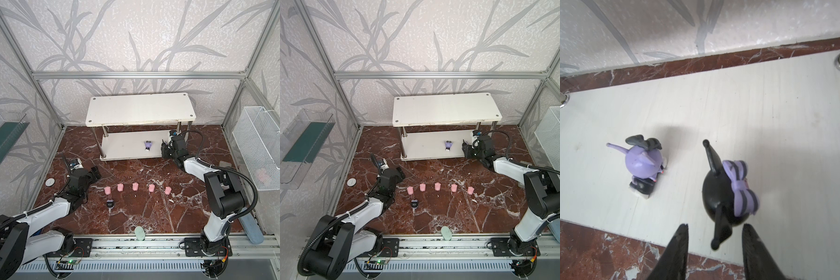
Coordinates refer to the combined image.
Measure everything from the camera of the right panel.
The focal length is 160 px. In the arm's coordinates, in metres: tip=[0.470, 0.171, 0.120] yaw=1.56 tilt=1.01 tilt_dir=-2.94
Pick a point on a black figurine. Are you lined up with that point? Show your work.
Black figurine: at (714, 191)
Where the gripper would land if lowered straight down: (730, 232)
Offset right in the picture ≈ 0.004 m
Offset up in the picture ≈ 0.019 m
Picture right, in the arm's axes = (cos(yaw), sin(yaw)) = (cos(1.56), sin(1.56)) = (0.011, 1.000)
Picture up, in the arm's axes = (-sin(yaw), cos(yaw)) = (-1.000, 0.011)
Move = offset right × picture right + offset up × picture up = 0.004 × (0.011, 1.000) + 0.019 × (-1.000, 0.011) = (-0.019, 0.004) m
Goal = tip + move = (0.470, 0.171) + (-0.019, 0.004) = (0.451, 0.175) m
Distance to move = √((-0.019)² + 0.004²) = 0.019 m
Lined up (within 0.02 m)? 0.019 < 0.02, so yes
